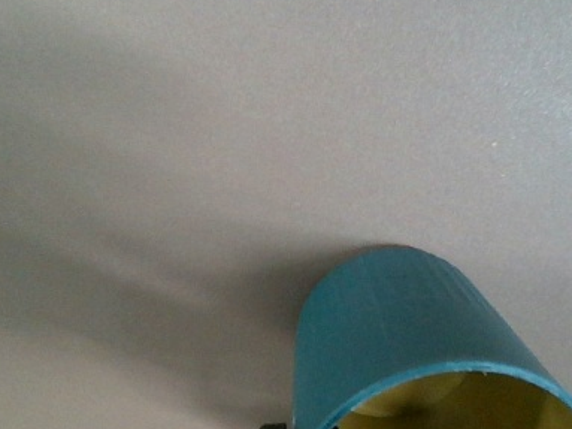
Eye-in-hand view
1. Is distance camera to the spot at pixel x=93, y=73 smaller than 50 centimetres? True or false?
True
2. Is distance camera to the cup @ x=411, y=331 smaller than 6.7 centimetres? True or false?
False
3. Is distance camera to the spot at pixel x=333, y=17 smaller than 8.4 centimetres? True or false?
False
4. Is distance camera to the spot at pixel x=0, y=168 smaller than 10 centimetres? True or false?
False
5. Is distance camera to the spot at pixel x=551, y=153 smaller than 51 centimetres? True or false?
True
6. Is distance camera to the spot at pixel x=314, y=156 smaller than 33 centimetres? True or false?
True
